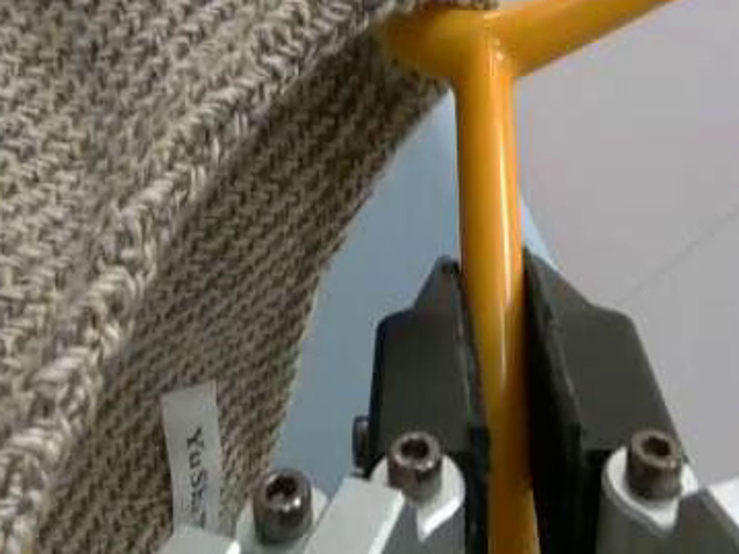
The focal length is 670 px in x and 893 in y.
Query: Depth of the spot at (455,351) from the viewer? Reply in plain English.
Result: The camera is 105 mm from the spot at (455,351).
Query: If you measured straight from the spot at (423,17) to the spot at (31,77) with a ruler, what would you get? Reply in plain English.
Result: Approximately 83 mm.
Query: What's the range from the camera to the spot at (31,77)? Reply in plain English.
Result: It's roughly 148 mm from the lens.
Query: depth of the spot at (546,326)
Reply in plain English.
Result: About 107 mm.
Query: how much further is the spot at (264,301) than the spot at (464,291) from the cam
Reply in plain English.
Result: Something like 40 mm.
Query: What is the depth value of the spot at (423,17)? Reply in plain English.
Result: Estimated at 135 mm.
